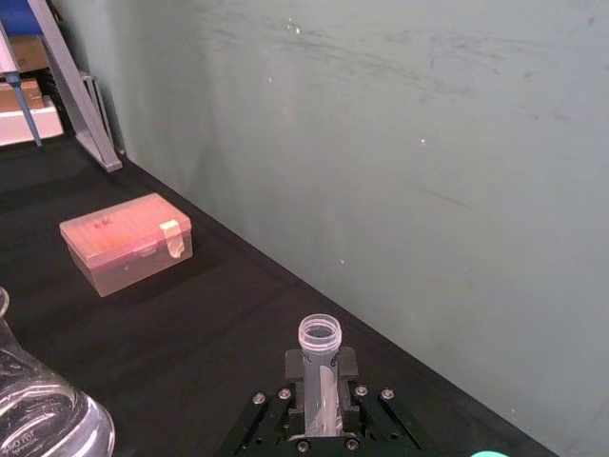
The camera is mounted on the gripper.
> Distance between the surface at (579, 241) and the surface at (490, 102) please
[inches]
Around 9.2 in.
> Distance between the surface at (556, 220) and the surface at (223, 109) please
[inches]
Around 31.2 in.
> Distance between the surface at (309, 113) and the surface at (507, 207) please
[inches]
Around 16.7 in.
> Is the surface at (556, 220) nearer than 17 in to the camera or not?
No.
